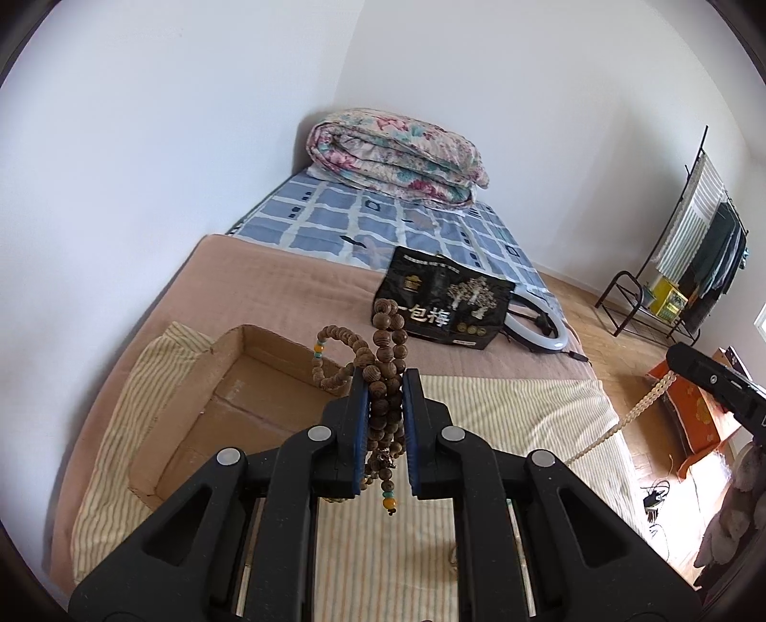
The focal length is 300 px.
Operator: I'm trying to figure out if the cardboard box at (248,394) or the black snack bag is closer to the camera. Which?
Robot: The cardboard box, by the look of it.
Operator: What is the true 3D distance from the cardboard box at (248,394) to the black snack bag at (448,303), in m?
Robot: My estimate is 0.35 meters.
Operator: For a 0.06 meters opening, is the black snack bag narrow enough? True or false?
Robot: false
